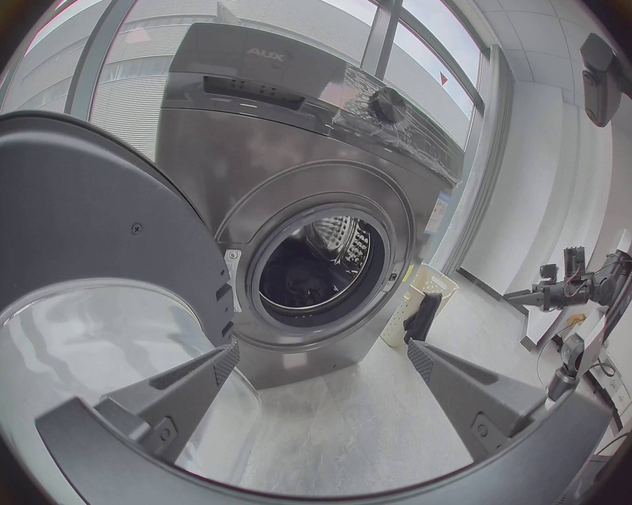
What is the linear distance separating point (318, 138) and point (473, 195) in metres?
2.079

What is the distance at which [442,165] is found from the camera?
30.6 cm

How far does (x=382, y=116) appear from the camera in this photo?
21.5 centimetres

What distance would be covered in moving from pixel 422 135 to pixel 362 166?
14.2 cm

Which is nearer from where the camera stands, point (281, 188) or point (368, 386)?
point (281, 188)

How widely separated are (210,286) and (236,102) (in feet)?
0.698

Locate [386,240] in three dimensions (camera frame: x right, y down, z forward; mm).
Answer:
(147, -26, 364)

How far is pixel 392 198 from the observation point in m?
0.318

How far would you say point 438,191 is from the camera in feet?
1.145

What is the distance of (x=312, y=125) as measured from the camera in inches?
7.92

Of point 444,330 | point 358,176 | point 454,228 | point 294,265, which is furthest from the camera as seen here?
point 454,228

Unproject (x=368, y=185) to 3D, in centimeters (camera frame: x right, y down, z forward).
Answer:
(8.7, -11.3, 28.7)

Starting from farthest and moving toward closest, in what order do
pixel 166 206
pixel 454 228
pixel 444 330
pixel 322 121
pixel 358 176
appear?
pixel 454 228 → pixel 444 330 → pixel 358 176 → pixel 322 121 → pixel 166 206

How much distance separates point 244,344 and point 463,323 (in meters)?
1.484

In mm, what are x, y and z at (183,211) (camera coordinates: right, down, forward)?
(-106, -33, 124)

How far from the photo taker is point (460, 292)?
1.514 meters

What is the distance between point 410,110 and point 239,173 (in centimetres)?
29.6

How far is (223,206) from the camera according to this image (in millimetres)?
218

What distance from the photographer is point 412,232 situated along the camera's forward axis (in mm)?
384

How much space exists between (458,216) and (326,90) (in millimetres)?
1959

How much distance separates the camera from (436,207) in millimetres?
373

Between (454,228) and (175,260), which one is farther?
(454,228)

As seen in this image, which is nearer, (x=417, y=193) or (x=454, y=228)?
(x=417, y=193)
